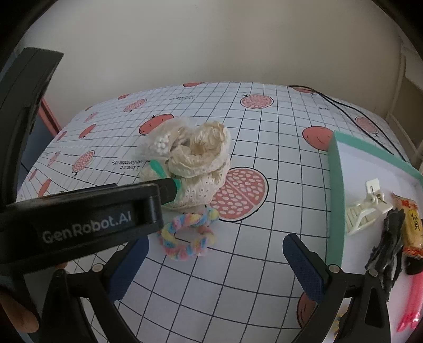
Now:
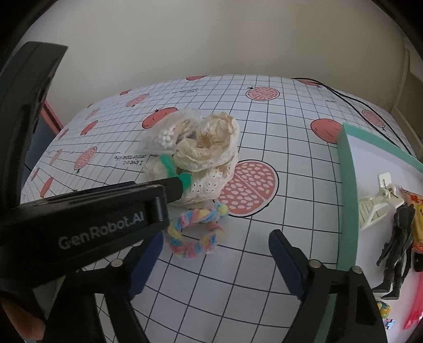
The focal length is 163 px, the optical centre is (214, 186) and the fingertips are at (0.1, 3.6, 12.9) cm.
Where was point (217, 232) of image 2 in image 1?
[207, 235]
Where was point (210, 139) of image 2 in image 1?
[203, 146]
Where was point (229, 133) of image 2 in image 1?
[220, 141]
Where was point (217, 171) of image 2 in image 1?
[209, 177]
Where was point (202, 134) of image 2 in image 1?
[195, 142]
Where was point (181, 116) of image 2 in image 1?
[177, 123]
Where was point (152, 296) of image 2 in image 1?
[146, 296]
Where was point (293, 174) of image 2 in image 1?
[282, 181]
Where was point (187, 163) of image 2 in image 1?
[181, 170]
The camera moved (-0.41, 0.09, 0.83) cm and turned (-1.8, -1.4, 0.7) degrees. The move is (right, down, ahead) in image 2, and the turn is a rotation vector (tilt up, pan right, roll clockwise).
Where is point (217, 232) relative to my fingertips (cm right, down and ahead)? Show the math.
Match in image 1: (207, 235)
Lens distortion: small
With the camera's turn undone = (207, 235) rotated by (1.8, 1.4, -0.7) degrees = (212, 229)
Shift in x = 212 - 217 = -5 px, too small to triangulate
Depth by eye ≈ 11.3 cm
Right of the camera = (x - centre x) × depth / focal length = (217 - 214) × 11.3 / 163 = 0.2 cm
Down from the camera = (y - centre y) × depth / focal length = (232 - 186) × 11.3 / 163 = 3.2 cm
Offset = (right, down, depth) - fingertips = (0.2, 3.2, 11.3) - (0.1, 3.6, 12.9) = (0.1, -0.4, -1.6) cm
Between the fingers? yes
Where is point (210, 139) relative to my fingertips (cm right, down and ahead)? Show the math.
Match in image 1: (203, 146)
Lens distortion: small
With the camera's turn undone = (203, 146) rotated by (1.8, 1.4, -0.7) degrees = (206, 141)
Shift in x = 206 - 210 = -4 px, too small to triangulate
Depth by eye ≈ 15.9 cm
Right of the camera = (x - centre x) × depth / focal length = (210 - 214) × 15.9 / 163 = -0.4 cm
Down from the camera = (y - centre y) × depth / focal length = (139 - 186) × 15.9 / 163 = -4.6 cm
Offset = (right, down, depth) - fingertips = (-0.4, -4.6, 15.9) - (0.1, 3.6, 12.9) = (-0.5, -8.2, 3.0) cm
Between the fingers? no
